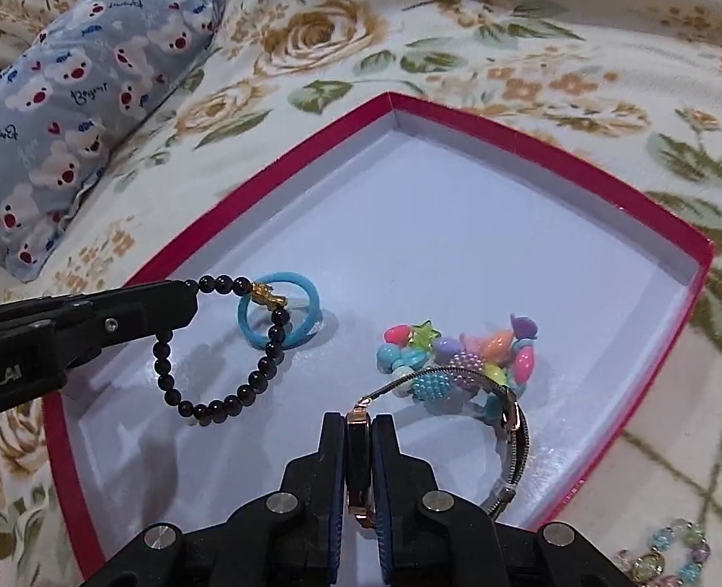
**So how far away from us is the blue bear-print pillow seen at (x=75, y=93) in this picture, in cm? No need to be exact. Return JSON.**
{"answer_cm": 39}

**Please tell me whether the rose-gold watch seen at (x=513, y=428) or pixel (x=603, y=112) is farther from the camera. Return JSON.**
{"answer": "pixel (x=603, y=112)"}

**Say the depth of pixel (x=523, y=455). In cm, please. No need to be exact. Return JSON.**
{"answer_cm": 11}

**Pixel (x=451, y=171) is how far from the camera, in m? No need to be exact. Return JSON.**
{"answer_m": 0.22}

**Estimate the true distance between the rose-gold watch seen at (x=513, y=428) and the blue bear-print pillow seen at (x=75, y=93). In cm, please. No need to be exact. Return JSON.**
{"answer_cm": 62}

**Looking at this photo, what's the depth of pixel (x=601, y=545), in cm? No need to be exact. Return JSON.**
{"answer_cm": 9}

